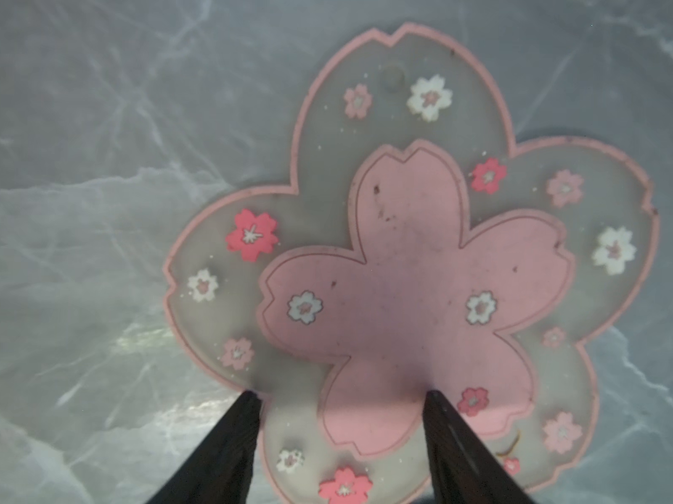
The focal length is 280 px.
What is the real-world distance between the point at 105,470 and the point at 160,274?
0.07m

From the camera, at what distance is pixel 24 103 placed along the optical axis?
0.266ft

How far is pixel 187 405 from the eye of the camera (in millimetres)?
100

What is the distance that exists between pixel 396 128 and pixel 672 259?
104 millimetres

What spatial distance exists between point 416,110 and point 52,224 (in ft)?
0.38

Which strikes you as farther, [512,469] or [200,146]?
[512,469]

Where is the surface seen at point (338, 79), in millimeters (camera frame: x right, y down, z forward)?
(1, -47, 81)

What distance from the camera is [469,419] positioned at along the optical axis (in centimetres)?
10.3

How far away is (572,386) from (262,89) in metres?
0.14

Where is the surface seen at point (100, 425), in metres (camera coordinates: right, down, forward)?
(-0.082, 0.056, 0.101)

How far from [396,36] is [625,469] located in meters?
0.17

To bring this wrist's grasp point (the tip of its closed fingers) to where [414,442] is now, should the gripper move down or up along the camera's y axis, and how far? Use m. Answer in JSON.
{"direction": "down", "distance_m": 0.017}

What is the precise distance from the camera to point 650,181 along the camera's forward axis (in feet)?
0.29

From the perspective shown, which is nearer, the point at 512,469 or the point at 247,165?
the point at 247,165

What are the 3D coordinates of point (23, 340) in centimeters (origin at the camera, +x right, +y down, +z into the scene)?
(-10.2, 2.7, 9.5)

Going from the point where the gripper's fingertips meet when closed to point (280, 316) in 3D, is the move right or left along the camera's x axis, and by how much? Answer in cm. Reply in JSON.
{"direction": "left", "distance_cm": 2.1}

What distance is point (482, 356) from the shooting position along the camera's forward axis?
0.10 m

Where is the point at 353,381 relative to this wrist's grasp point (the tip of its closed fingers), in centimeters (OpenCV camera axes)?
(0.3, -0.7, 0.3)

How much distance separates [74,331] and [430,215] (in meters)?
0.12

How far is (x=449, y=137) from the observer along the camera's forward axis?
8.5 centimetres

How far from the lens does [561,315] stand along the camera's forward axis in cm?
9.7

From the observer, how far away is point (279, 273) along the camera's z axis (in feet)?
0.30

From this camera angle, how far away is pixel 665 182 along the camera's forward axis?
0.292ft

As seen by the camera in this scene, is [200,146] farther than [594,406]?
No

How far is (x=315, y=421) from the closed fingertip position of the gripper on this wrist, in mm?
14
